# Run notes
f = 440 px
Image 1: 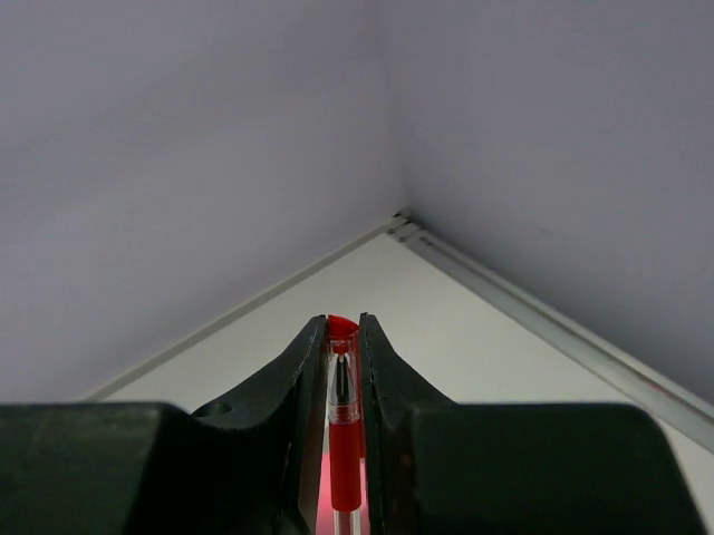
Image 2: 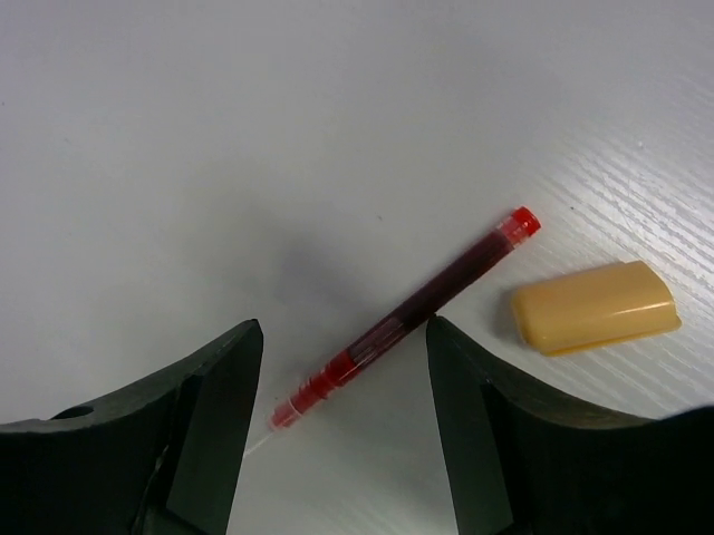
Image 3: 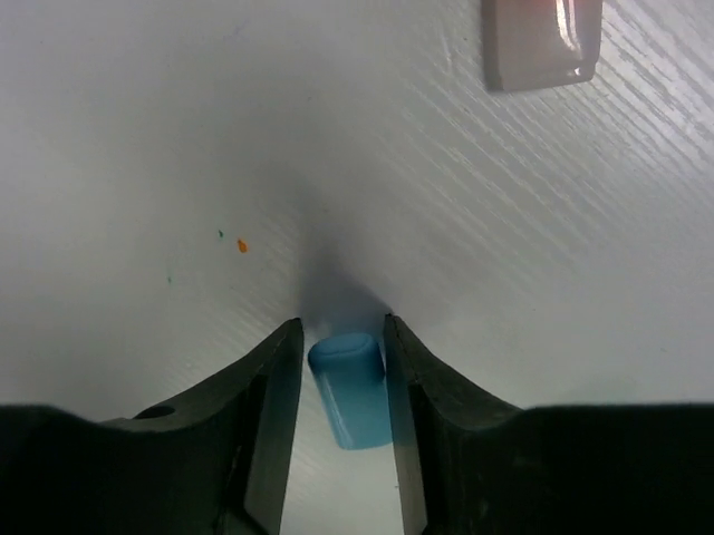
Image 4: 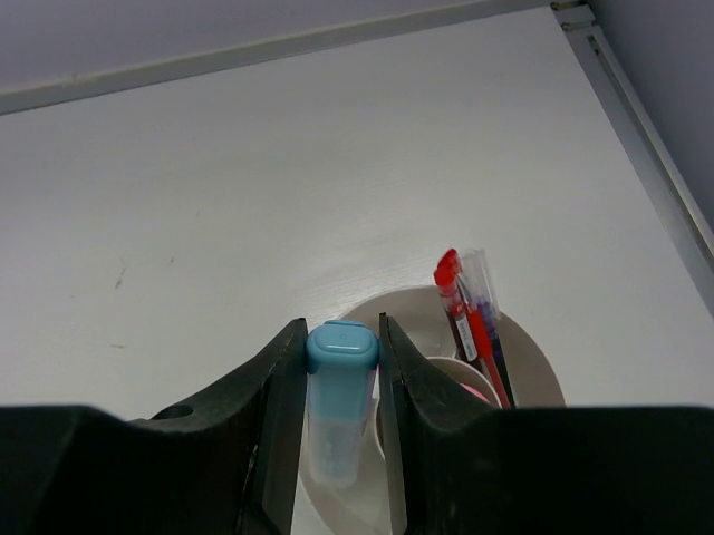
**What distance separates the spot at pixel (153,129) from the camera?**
398 millimetres

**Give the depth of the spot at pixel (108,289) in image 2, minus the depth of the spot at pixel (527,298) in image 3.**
30 millimetres

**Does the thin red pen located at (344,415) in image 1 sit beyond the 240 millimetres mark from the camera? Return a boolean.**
false

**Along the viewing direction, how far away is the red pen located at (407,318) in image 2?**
147 millimetres

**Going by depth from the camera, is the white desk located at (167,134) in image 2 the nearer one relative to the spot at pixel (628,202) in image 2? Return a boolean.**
false

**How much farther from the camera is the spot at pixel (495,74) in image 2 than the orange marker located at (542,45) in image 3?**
34 millimetres

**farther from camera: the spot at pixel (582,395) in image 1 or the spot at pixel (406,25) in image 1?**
the spot at pixel (406,25) in image 1

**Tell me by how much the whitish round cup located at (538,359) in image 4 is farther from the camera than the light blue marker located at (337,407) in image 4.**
91 millimetres

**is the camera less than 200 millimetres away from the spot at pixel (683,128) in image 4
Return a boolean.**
false

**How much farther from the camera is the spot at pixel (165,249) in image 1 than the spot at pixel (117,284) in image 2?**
353 millimetres

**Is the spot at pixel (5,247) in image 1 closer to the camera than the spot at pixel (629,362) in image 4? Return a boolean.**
false

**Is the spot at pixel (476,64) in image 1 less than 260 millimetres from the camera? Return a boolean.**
false

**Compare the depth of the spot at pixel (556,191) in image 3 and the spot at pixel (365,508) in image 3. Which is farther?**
the spot at pixel (365,508) in image 3

